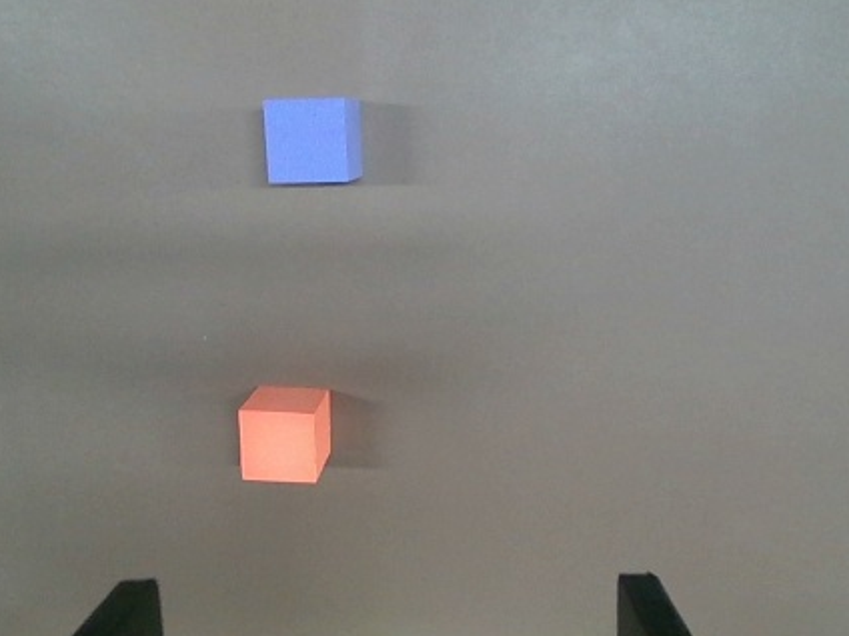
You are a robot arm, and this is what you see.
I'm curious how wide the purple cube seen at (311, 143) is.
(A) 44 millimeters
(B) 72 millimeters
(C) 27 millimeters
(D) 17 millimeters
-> B
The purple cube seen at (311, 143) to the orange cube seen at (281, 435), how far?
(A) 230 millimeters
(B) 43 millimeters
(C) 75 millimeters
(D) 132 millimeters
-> A
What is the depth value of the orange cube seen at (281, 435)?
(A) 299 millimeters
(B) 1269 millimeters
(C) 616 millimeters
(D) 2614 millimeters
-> C
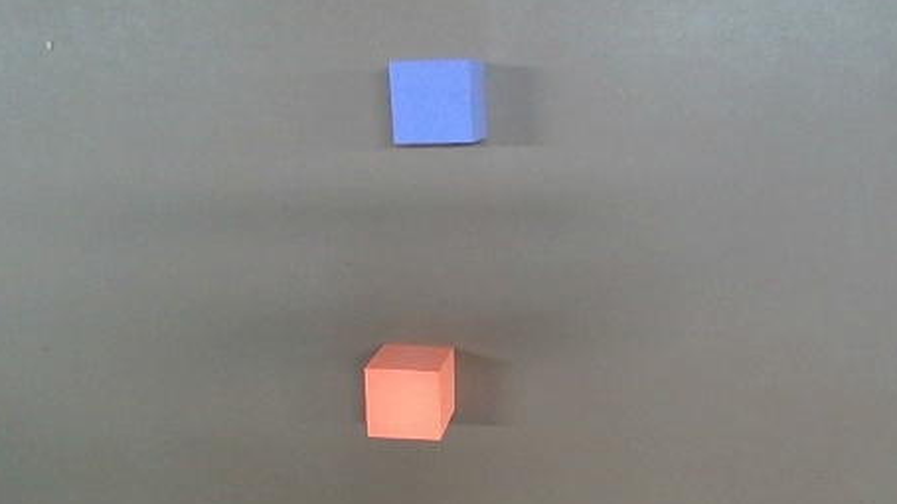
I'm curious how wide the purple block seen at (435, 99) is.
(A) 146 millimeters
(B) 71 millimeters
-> B
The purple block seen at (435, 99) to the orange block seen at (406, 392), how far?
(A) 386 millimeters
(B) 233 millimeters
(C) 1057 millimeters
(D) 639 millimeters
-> B
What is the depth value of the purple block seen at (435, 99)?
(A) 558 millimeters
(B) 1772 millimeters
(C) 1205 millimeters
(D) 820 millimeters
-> A
